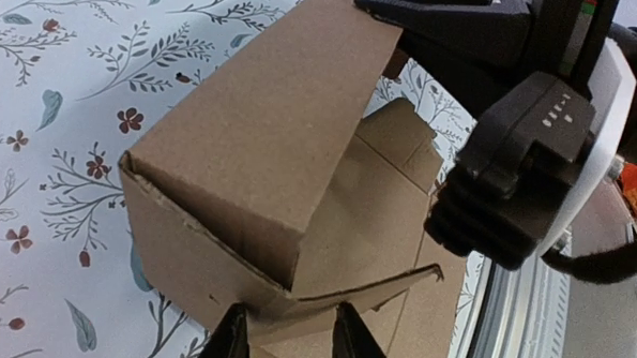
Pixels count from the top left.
From the end effector fingertips to the box at pixel (x=281, y=206) it is 0.041 m.
